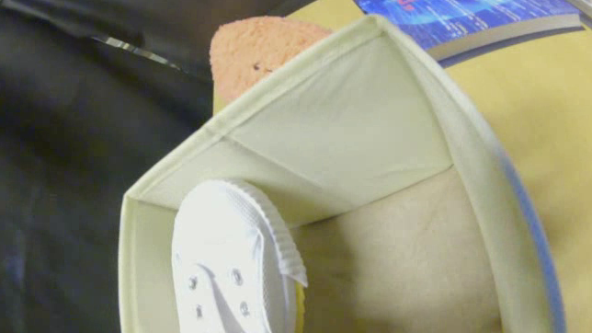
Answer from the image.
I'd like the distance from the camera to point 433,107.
14.0 centimetres
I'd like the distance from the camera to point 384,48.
10.7 centimetres
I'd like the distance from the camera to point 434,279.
18.7 centimetres
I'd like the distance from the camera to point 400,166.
19.6 centimetres
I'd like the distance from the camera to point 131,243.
16.3 centimetres
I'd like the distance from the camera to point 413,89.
13.0 centimetres
